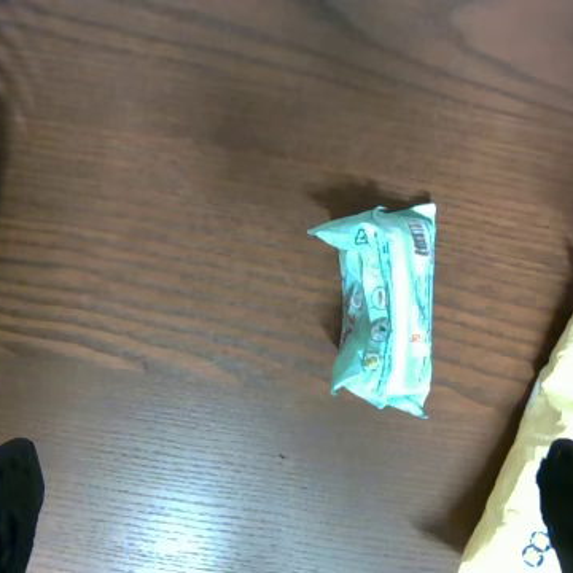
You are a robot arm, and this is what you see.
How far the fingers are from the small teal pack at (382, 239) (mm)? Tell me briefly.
The distance separating the small teal pack at (382, 239) from the fingertips is 202 mm.

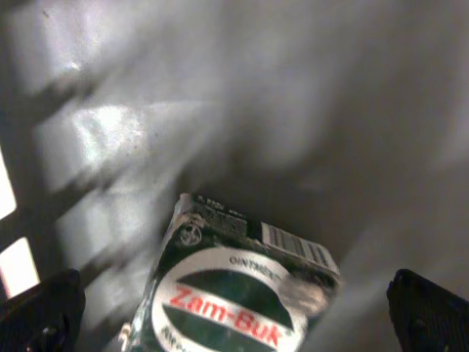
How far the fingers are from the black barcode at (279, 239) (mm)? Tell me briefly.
The distance separating the black barcode at (279, 239) from the fingertips is 35 mm.

